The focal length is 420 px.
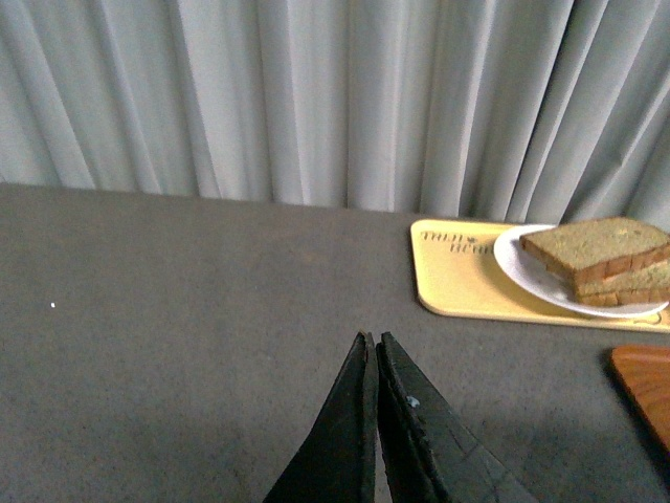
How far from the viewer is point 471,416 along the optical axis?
361 mm

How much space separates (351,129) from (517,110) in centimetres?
24.6

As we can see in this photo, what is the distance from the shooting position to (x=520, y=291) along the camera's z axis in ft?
1.718

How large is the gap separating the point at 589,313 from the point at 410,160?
360 mm

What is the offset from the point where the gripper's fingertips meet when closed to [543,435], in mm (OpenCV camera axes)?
(167, 128, 246)

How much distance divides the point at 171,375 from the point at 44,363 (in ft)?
0.440

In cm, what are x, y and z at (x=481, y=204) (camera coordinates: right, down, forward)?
(25.1, -9.0, 71.5)

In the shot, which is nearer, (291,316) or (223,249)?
(291,316)

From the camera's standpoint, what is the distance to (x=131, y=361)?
0.420 metres

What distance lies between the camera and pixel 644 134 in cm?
59.8

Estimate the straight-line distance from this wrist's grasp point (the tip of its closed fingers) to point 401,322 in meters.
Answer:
0.380

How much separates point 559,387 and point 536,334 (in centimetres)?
7.4

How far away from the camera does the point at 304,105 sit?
0.638 metres

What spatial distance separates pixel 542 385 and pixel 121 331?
17.27 inches

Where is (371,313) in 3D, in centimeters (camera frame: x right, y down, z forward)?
(4.2, 6.5, 48.5)

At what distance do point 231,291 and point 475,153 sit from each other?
44.2cm

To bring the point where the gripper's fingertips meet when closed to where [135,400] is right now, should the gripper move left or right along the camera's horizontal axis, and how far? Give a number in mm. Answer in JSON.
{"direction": "left", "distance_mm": 189}

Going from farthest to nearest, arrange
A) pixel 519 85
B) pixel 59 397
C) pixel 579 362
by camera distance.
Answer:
1. pixel 519 85
2. pixel 579 362
3. pixel 59 397

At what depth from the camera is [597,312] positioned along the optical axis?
0.456 m

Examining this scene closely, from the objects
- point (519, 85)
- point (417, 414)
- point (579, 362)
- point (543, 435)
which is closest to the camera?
point (417, 414)

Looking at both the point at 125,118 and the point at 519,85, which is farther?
the point at 125,118

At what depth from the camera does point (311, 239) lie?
0.648 metres

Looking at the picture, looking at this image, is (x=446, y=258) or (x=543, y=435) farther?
(x=446, y=258)

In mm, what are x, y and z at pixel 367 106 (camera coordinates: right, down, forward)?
(50, -226, 623)

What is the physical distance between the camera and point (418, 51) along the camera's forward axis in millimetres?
594

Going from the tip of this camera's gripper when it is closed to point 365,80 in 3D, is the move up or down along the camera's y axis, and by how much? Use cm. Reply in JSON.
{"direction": "up", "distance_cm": 27.9}

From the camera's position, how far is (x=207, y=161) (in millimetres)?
692
